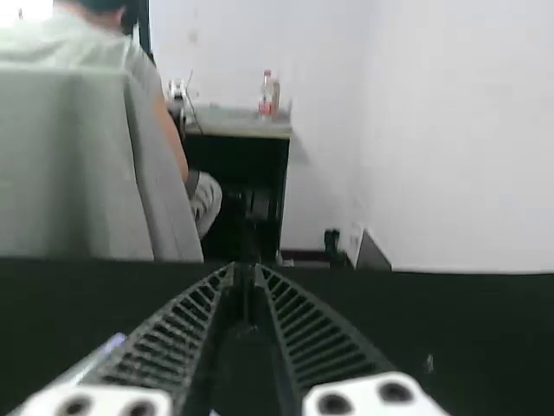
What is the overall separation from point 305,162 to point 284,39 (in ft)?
1.818

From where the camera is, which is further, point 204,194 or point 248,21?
point 248,21

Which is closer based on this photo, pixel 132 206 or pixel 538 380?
pixel 538 380

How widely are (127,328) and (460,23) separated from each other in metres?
1.011

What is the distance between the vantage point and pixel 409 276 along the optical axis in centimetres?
47.5

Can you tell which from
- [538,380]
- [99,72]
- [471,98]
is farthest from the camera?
[471,98]

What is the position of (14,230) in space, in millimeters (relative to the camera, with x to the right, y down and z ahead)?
(-400, 41, 611)

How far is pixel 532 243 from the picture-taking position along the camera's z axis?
71.1cm

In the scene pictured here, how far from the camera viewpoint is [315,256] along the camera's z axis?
1889mm

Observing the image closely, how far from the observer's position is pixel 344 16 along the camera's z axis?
168.9 cm

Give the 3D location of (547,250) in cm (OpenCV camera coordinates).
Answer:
(47.4, 7.9, 67.7)

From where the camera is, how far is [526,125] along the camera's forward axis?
736mm

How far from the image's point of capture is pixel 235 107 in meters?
1.849

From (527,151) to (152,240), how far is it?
2.284ft

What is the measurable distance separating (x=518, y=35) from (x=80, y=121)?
818 mm

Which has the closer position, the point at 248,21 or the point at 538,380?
the point at 538,380

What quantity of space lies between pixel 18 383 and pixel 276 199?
1400 millimetres

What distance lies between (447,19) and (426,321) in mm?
920

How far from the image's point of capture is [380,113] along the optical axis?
1.470m

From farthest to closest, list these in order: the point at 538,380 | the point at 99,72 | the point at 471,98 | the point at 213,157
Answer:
the point at 213,157
the point at 471,98
the point at 99,72
the point at 538,380

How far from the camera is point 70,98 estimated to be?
585 millimetres

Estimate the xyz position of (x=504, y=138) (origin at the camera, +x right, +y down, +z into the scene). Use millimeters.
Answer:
(469, -133, 797)

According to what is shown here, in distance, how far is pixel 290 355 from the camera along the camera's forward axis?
0.092 metres
